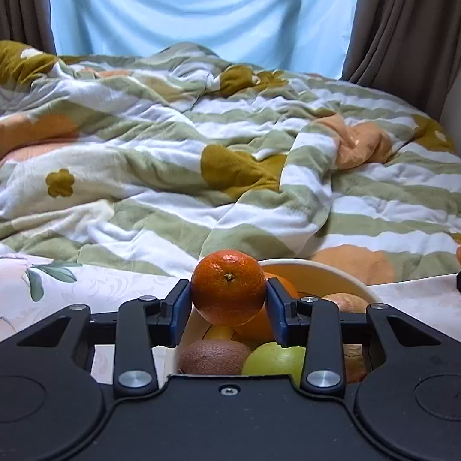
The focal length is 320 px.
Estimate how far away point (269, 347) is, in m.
0.18
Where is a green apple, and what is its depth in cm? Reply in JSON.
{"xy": [268, 358], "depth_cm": 17.7}
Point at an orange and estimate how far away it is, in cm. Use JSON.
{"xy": [228, 281], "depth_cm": 12.8}
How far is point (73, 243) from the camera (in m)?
0.54
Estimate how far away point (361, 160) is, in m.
0.73
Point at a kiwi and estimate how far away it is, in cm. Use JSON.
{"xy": [204, 357], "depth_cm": 20.5}
